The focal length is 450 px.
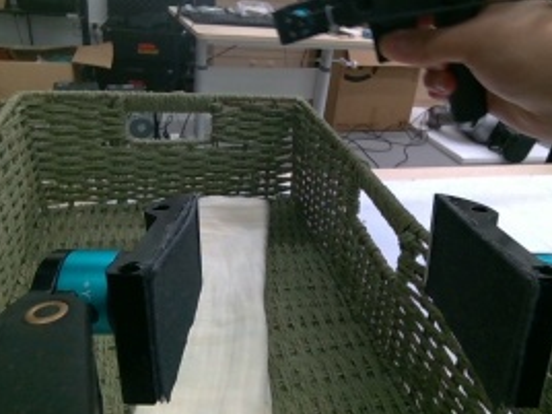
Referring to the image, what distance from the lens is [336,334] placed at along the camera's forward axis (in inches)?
12.75

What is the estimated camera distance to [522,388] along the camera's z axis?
0.238 feet

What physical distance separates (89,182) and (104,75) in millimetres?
2605

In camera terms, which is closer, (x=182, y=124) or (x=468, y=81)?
(x=468, y=81)

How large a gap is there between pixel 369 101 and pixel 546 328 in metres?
2.668

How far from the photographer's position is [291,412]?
26.7cm

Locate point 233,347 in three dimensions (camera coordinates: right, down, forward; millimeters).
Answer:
(-28, 93, 297)

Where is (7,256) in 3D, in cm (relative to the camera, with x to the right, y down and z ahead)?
(-18.7, 3.4, 30.8)

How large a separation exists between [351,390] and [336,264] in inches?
4.41

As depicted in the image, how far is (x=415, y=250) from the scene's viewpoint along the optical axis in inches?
9.76

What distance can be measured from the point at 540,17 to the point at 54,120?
37.1 centimetres

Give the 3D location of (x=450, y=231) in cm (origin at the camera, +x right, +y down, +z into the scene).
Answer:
(3.6, 0.5, 9.3)

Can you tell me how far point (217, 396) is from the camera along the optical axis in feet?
0.871

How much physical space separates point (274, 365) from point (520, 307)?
0.809 ft

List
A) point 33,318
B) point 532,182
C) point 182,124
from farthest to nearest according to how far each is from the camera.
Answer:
point 182,124 → point 532,182 → point 33,318

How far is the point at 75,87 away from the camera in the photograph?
1.715 metres

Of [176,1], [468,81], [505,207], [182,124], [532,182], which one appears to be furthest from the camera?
[176,1]

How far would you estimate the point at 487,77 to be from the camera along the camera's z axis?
25.4 centimetres

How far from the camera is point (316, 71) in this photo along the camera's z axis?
2093 mm

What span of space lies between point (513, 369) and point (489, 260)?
0.018 metres

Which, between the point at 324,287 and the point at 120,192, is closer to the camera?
the point at 324,287

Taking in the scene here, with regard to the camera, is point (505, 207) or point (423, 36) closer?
point (423, 36)

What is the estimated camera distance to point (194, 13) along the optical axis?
166.0 cm
